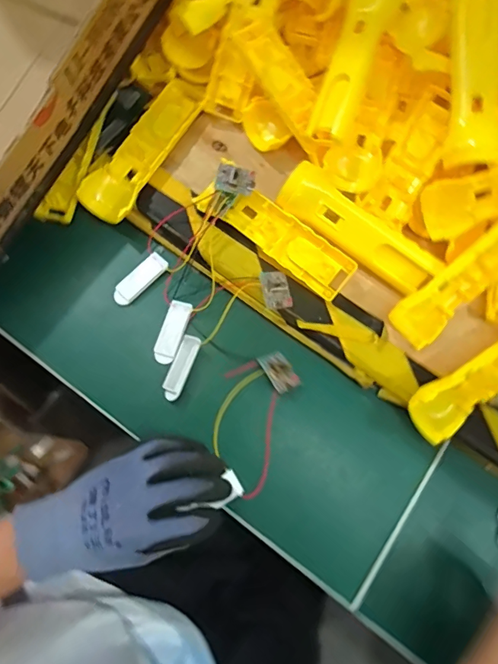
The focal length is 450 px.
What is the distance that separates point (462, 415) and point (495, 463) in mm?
52

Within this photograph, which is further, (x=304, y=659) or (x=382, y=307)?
(x=304, y=659)

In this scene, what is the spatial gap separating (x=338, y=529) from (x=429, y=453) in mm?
103

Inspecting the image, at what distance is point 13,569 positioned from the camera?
0.36m

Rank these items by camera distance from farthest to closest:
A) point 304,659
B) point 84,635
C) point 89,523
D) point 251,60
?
point 304,659, point 251,60, point 84,635, point 89,523

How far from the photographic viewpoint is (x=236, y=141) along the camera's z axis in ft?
1.52

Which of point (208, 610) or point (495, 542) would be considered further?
point (208, 610)

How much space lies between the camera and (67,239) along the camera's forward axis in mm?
440

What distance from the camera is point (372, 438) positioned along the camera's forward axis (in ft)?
1.33

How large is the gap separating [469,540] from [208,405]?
0.25 metres

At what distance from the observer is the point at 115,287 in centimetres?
42.8

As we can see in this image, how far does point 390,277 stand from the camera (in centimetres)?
40.7

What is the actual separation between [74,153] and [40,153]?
5.4cm

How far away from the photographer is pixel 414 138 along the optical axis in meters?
0.42

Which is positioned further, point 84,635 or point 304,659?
point 304,659

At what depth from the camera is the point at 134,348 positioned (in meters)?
0.41

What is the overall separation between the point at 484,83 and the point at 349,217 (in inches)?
6.16

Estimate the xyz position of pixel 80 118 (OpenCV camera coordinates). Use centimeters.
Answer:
(-15.3, -19.4, 40.3)

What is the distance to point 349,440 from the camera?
40.5cm

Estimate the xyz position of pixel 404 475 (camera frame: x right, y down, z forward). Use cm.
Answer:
(13.5, 12.4, 39.9)

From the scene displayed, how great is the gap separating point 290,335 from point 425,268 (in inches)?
5.20

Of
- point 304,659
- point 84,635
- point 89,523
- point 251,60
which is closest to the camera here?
point 89,523

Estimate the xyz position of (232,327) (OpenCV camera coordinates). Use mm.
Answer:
(-16, -5, 433)
